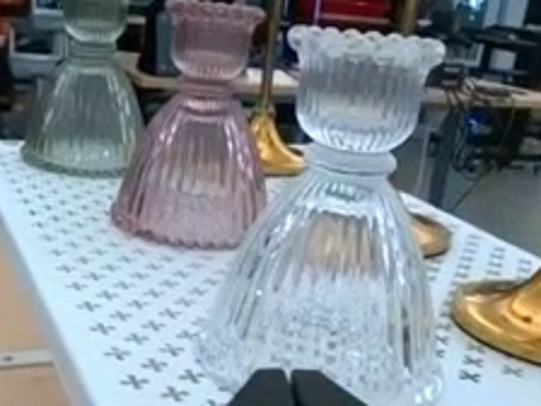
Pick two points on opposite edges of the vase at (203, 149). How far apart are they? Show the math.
Actual span ≈ 9.8 cm
Edge pixels: (178, 244), (241, 6)
Span in the image = √((241 - 178)² + (244 - 6)²) = 246 px
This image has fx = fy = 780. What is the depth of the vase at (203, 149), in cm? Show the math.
Distance = focal length · actual span / span in the image = 780 · 9.8 / 246 = 31.1 cm
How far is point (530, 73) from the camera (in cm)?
491.4
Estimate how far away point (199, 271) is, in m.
0.286
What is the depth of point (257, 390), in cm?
9.8
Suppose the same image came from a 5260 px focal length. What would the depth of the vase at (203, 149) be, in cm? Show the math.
Distance = focal length · actual span / span in the image = 5260 · 9.8 / 246 = 209.5 cm
